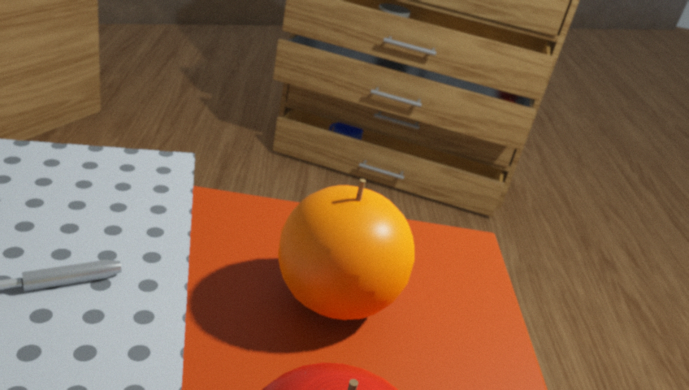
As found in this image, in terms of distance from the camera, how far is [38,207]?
1.054 feet

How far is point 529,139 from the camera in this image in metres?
2.322

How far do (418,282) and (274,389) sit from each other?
153 mm

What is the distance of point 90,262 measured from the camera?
0.283 m

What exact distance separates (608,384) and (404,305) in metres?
1.179

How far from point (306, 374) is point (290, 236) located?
91 mm

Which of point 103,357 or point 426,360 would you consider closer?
point 103,357

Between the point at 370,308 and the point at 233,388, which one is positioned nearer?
the point at 233,388

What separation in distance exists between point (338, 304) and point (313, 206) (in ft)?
0.143

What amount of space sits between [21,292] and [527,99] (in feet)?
5.174

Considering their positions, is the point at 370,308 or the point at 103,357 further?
the point at 370,308

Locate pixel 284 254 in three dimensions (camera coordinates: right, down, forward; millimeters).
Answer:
(-26, 26, 275)

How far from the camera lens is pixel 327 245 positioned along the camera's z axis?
26.1 centimetres

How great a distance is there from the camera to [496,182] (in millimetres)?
1713

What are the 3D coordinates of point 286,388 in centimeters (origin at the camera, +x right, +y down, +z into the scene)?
(-1.7, 5.8, 18.5)

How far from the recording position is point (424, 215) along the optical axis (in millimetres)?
1737

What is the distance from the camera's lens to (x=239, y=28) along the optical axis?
2770 mm

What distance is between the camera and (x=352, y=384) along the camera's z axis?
0.172m

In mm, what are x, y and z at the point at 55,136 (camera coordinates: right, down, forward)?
(-804, -164, 1736)

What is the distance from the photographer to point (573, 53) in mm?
3438

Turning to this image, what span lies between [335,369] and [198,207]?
0.592ft
